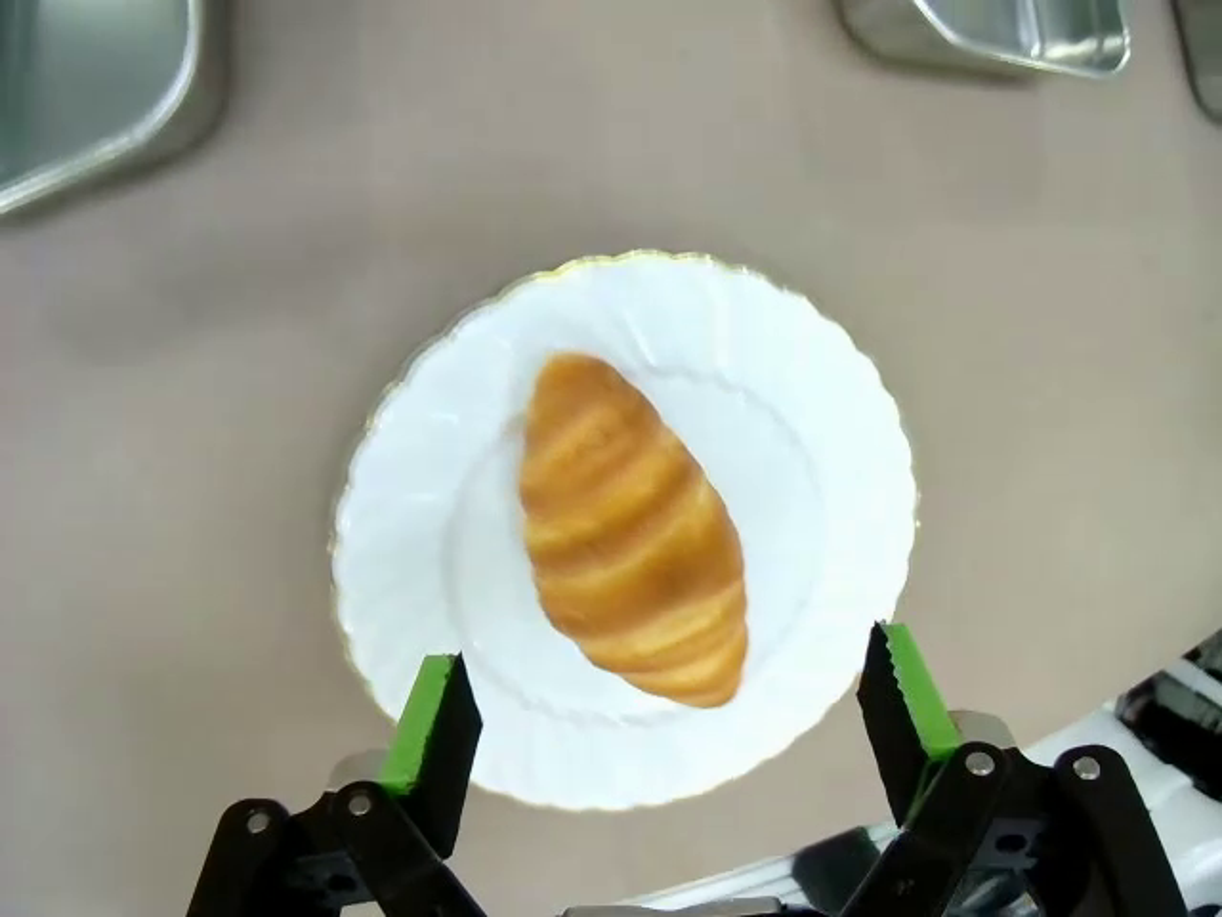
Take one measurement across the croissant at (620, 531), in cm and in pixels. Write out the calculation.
Real size: about 6.6 cm
Endpoints: (525, 543), (728, 519)
Size in the image = sqrt((728 - 525)^2 + (543 - 519)^2) = 204 px
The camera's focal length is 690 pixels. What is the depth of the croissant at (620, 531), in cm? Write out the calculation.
Depth = focal length * real size / size in the image = 690 * 6.6 / 204 = 22.3 cm
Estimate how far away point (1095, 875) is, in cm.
6.5
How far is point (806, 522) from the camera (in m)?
0.26
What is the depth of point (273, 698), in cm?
24.5
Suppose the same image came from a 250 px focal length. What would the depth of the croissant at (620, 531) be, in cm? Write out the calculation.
Depth = focal length * real size / size in the image = 250 * 6.6 / 204 = 8.1 cm
